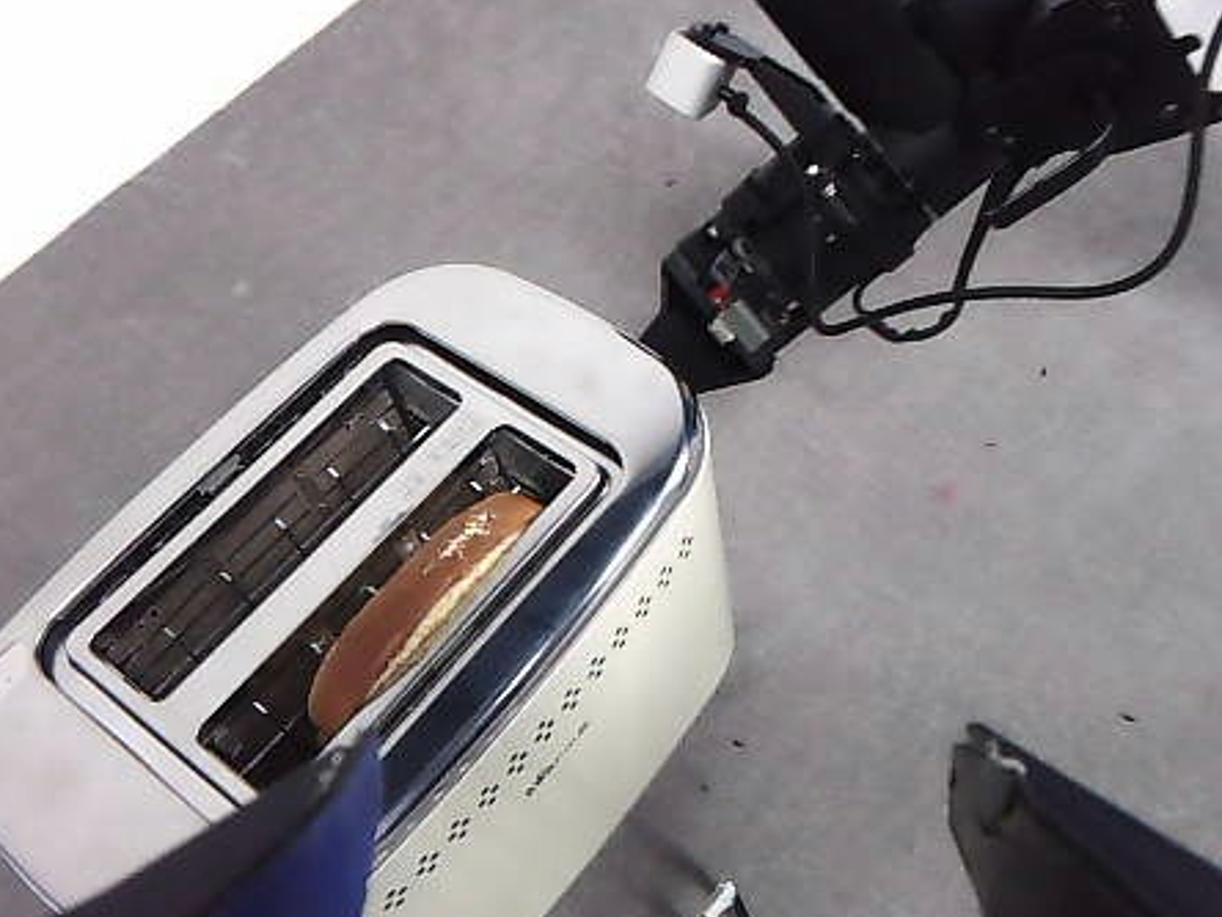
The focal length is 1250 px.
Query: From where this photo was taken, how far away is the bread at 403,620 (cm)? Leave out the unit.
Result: 39.0
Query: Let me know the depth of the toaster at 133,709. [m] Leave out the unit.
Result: 0.381
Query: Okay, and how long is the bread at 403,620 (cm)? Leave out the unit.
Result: 9.6
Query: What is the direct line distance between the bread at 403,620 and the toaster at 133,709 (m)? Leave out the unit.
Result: 0.084
